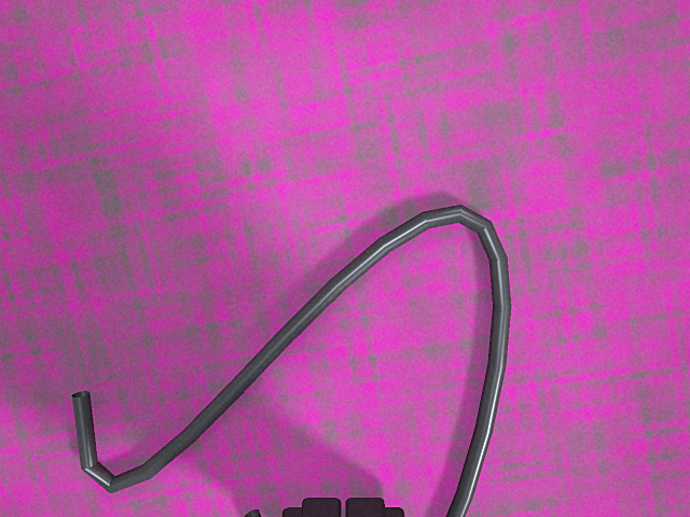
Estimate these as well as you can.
1. From this vantage point, how far off is the spot at pixel (x=154, y=495)?
It's about 14.1 centimetres away.
2. I'd like the distance from the camera to the spot at pixel (x=240, y=488).
The camera is 13.9 centimetres from the spot at pixel (x=240, y=488).
3. If you stretched a string from the spot at pixel (x=577, y=127) straight to the spot at pixel (x=391, y=354), how long would it be?
Around 6.4 centimetres, point to point.
4. What's the camera depth reading for the spot at pixel (x=577, y=127)?
It's 12.0 centimetres away.
5. What's the camera depth reading for the spot at pixel (x=497, y=204)?
12.3 centimetres from the camera.
6. Can you tell how far the spot at pixel (x=391, y=354) is from the camera?
Estimated at 13.1 centimetres.
7. please estimate depth for the spot at pixel (x=432, y=27)
11.9 centimetres, roughly.
8. camera to the spot at pixel (x=112, y=75) distance pls
The camera is 12.5 centimetres from the spot at pixel (x=112, y=75).
